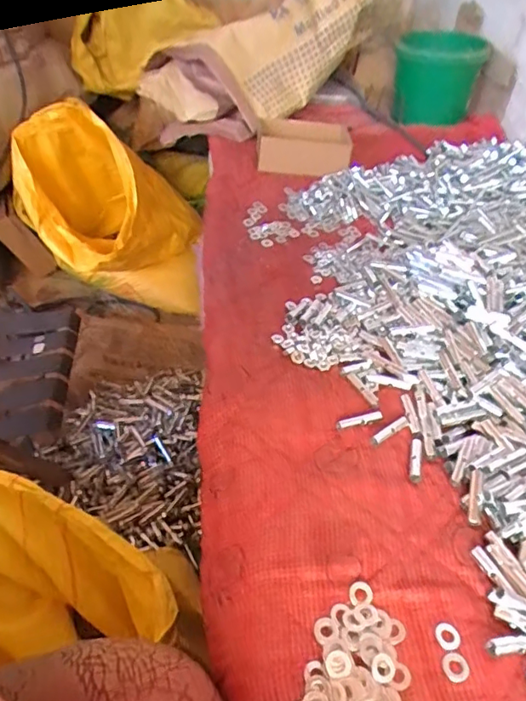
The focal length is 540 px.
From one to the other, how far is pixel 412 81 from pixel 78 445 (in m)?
0.88

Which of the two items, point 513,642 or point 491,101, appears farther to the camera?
point 491,101

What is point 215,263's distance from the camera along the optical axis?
2.236ft

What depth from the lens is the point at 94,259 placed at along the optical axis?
103.0 centimetres

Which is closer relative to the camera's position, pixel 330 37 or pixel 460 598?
pixel 460 598

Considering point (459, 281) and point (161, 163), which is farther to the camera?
point (161, 163)

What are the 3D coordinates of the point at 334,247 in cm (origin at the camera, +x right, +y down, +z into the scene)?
(9.5, -13.7, 71.2)

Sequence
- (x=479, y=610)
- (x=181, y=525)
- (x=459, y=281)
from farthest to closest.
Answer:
(x=181, y=525) > (x=459, y=281) > (x=479, y=610)

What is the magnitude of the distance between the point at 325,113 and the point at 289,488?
86.8 centimetres

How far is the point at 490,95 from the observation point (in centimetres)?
101.9

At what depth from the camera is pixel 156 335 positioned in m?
1.11

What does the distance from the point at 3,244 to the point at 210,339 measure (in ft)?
2.78

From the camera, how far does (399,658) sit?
33.9cm

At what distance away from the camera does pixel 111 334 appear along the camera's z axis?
111.9 centimetres

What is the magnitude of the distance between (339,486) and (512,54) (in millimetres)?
896

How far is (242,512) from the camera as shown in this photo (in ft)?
1.38

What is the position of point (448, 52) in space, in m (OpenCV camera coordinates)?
(0.337, -0.544, 0.978)

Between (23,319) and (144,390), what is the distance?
23.5cm

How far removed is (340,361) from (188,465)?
39.6 centimetres

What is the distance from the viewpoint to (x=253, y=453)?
462 millimetres

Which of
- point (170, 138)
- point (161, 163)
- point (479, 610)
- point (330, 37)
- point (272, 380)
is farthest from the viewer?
point (161, 163)

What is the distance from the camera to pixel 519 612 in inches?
14.05

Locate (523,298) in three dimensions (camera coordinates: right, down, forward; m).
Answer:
(0.279, -0.056, 0.575)
